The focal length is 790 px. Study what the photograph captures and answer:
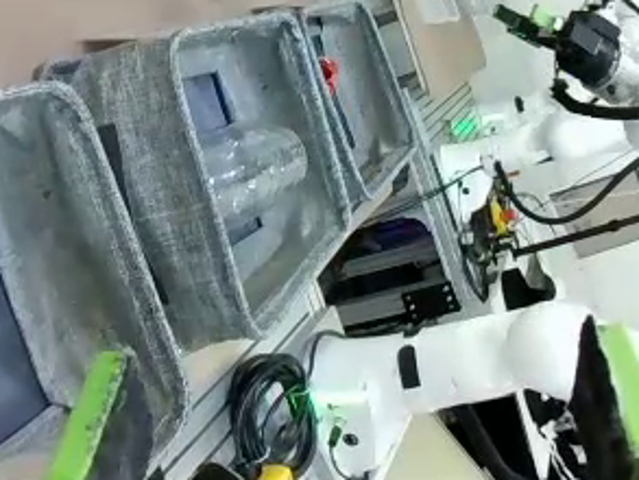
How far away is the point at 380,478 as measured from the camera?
3.633ft

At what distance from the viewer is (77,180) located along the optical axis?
45.1 centimetres

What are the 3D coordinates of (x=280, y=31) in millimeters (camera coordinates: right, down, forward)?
(-35, -196, 727)

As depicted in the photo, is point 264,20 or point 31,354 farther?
point 264,20

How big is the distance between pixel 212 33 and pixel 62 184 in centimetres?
18.0

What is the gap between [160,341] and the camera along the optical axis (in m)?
0.47

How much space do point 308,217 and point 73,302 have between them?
0.34 meters

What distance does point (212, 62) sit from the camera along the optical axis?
2.351ft

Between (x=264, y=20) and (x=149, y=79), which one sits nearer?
(x=149, y=79)

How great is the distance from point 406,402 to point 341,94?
1.374 feet

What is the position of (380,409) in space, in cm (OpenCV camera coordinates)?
(8.4, 22.7, 104.5)

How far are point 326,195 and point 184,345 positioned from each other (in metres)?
0.28

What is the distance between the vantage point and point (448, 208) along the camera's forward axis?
2094 millimetres

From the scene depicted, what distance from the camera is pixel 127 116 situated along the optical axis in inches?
19.58

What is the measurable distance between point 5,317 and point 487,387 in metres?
0.69

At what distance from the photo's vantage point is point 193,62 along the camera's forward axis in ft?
2.23

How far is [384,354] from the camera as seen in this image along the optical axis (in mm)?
1046

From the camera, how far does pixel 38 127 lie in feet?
1.46

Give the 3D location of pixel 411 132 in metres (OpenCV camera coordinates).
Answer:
(0.126, -0.145, 1.068)

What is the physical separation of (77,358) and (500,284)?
1.99 meters
